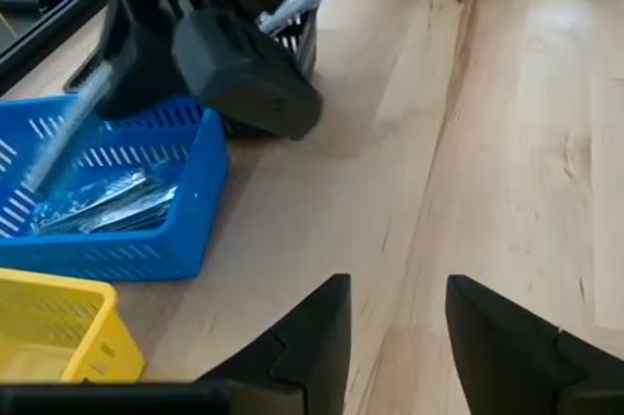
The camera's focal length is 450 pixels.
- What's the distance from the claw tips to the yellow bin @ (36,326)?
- 0.207 m
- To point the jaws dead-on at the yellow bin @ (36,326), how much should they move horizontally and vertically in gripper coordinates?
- 0.171 m to the left, then 0.070 m down
